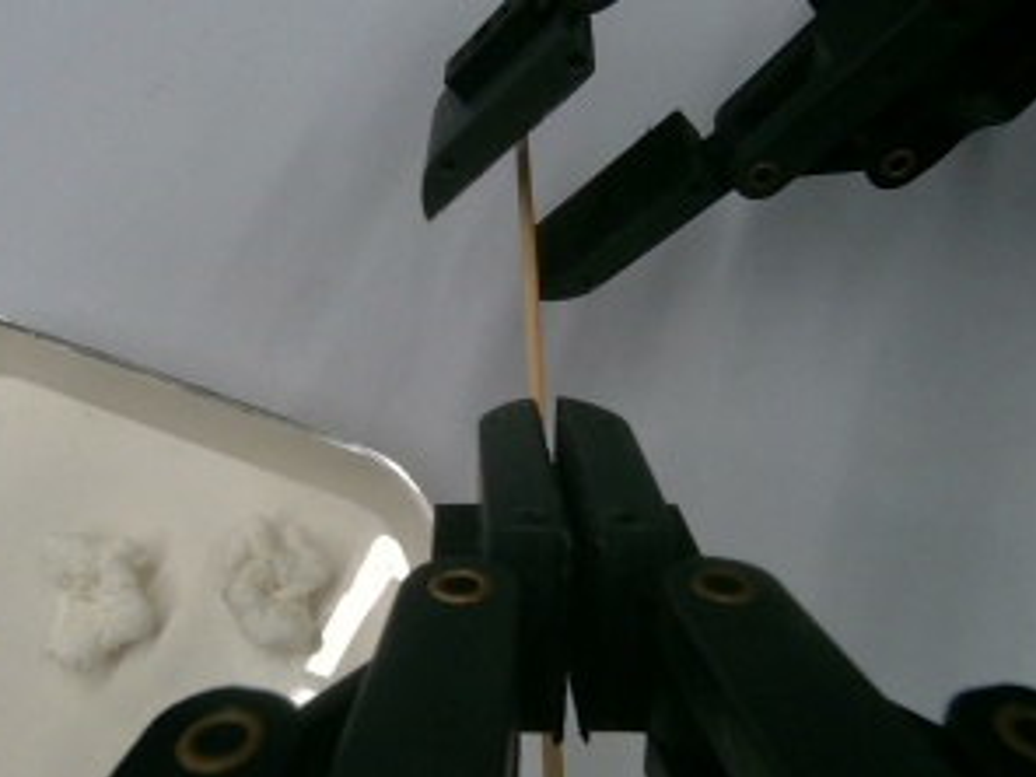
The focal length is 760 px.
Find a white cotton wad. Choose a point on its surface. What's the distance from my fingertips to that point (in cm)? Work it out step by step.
Where the fingertips would meet: pixel (538, 463), depth ≈ 11.2 cm
White cotton wad: pixel (271, 568), depth ≈ 15.4 cm
Ahead = object depth - fingertip depth = 15.4 - 11.2 = 4.2 cm
Right of the fingertips ≈ -5.0 cm
Down from the fingertips ≈ 2.4 cm
Straight-line distance = sqrt(ahead^2 + right^2 + down^2) = sqrt(4.2^2 + (-5.0)^2 + 2.4^2) = 7.0 cm
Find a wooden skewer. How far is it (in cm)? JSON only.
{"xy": [533, 260], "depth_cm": 15.4}
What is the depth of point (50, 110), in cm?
22.5
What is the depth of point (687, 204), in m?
0.136
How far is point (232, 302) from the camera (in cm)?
19.5
